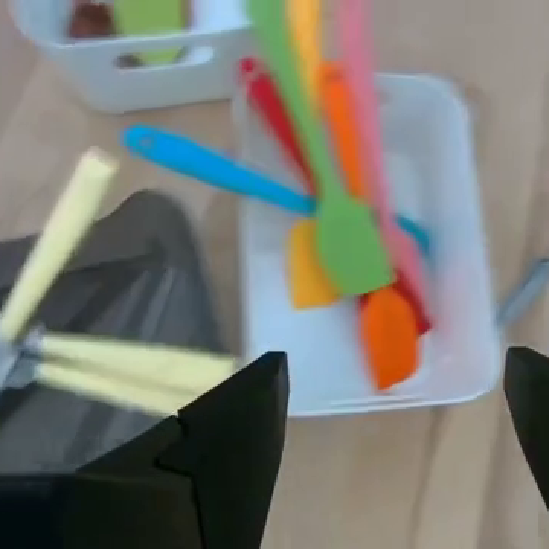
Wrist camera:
How far does the hand have to reach forward to get level with the grey-brown rectangular tray at <145, 275>?
20.6 centimetres
How far does the hand have to reach forward to get level with the orange spatula at <380, 330>?
19.6 centimetres
How far does the hand have to reach forward to get level with the green spatula at <346, 243>?
19.5 centimetres
How far does the hand have to reach forward to get level with the red utensil at <270, 112>?
19.8 centimetres
How far does the hand have to reach forward to get level with the blue utensil at <214, 165>?
17.3 centimetres
Left or right: which way must the jaws travel to line up with the blue utensil at <214, 165>?
left
Looking through the wrist camera, do I go up or down to face the red utensil at <270, 112> head-on?
up
